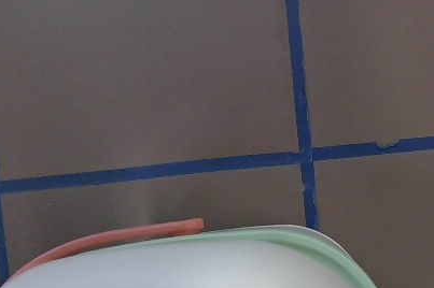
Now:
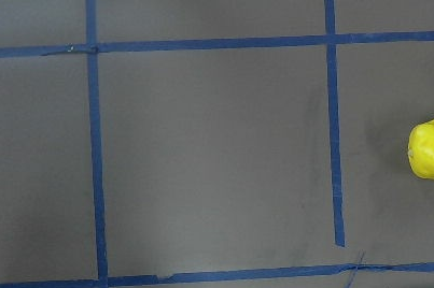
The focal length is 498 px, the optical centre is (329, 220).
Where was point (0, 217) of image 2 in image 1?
[165, 72]
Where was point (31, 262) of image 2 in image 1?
[209, 132]
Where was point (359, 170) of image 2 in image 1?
out of view
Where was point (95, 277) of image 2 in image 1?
[295, 149]
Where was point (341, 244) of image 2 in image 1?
out of view
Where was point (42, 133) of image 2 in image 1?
out of view
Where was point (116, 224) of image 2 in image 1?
[320, 74]
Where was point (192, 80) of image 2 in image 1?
out of view
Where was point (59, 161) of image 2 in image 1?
out of view
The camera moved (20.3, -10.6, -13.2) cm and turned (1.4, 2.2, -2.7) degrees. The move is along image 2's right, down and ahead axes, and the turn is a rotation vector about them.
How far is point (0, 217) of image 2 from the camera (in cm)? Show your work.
Same point in image 1: (165, 72)
Lens distortion: small
Corrected for the turn = (165, 72) rotated by (-1.4, -2.2, 2.7) degrees = (152, 75)
Shift in x = 152 - 0 = 152 px
Pixels from centre = 152 - 329 = -177 px
Depth = (focal length × move right - pixels from centre × move ahead) / shift = (498 × 20.3 - (-177) × (-13.2)) / 152 = (10109.4 - 2336.4) / 152 = 7773 / 152 = 51.1 cm
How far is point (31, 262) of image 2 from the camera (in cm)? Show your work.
Same point in image 1: (209, 132)
Lens distortion: small
Corrected for the turn = (209, 132) rotated by (-1.4, -2.2, 2.7) degrees = (193, 138)
Shift in x = 193 - 31 = 162 px
Pixels from centre = 193 - 329 = -136 px
Depth = (focal length × move right - pixels from centre × move ahead) / shift = (498 × 20.3 - (-136) × (-13.2)) / 162 = (10109.4 - 1795.2) / 162 = 8314.2 / 162 = 51.3 cm
